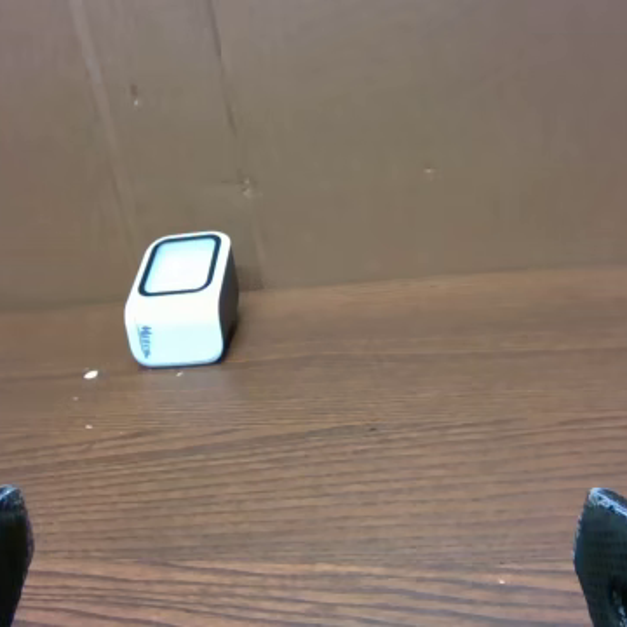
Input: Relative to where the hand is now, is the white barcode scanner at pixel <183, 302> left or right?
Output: left
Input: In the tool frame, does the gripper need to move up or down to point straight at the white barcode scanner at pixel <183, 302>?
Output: down
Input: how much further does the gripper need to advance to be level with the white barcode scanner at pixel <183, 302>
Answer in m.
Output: 0.387 meters
